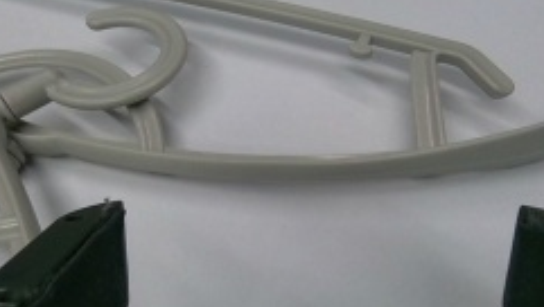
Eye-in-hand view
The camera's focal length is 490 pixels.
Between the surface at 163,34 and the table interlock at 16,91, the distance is 6 centimeters.
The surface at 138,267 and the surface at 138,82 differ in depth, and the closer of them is the surface at 138,267.
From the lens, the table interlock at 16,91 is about 19 centimeters away.
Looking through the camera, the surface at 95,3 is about 26 centimeters away.
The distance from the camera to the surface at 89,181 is 19 centimeters.
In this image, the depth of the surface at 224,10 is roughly 24 centimeters.
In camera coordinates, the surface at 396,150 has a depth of 19 centimeters.
